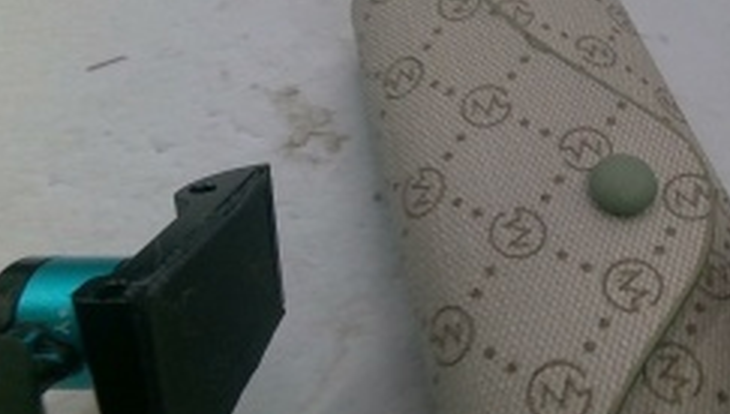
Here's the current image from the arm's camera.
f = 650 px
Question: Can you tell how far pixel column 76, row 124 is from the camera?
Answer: 5.7 in

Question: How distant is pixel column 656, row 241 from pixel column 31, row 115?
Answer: 5.0 in

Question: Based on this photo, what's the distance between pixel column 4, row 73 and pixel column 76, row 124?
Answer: 0.9 in

